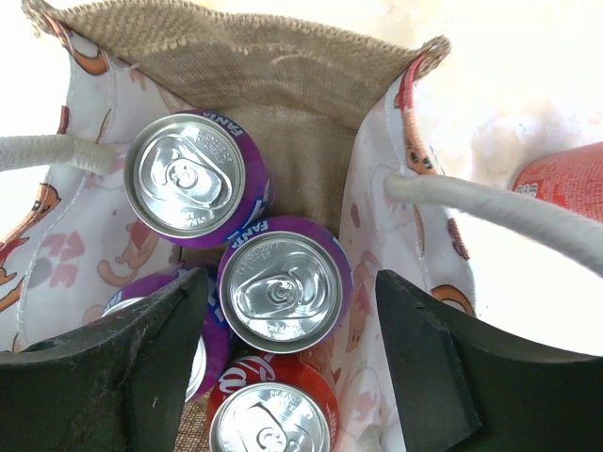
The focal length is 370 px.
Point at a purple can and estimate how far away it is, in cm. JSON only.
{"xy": [198, 181], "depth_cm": 16.0}
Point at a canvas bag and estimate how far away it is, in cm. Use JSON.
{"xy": [394, 226], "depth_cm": 16.7}
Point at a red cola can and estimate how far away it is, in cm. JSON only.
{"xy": [296, 371], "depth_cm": 17.2}
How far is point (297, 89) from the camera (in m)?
0.198
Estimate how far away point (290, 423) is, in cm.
16.3
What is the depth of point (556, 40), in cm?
26.4
